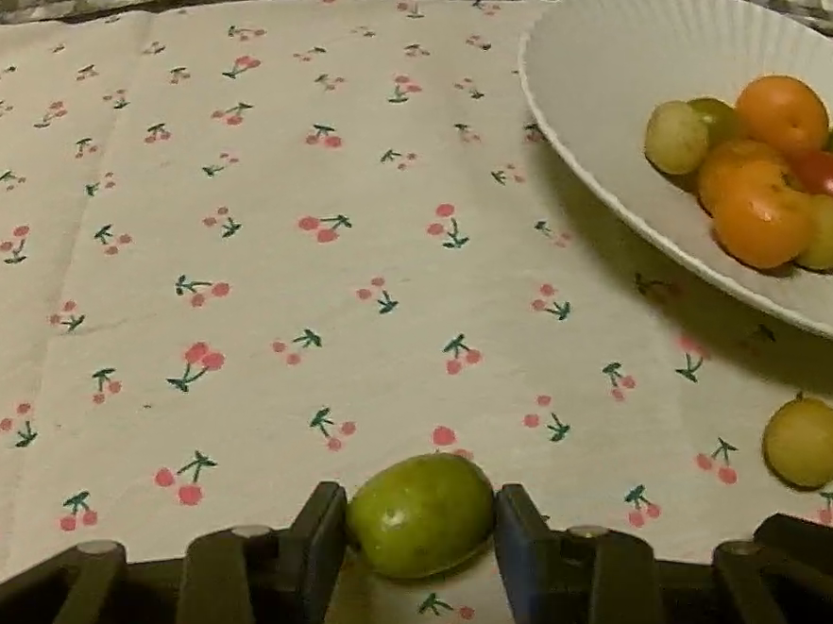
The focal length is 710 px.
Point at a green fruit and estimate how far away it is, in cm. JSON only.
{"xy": [420, 516], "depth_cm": 14.4}
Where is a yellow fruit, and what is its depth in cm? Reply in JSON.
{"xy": [806, 442], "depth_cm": 18.1}
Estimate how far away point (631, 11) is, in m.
0.285
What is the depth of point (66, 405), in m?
0.187
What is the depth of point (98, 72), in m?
0.285
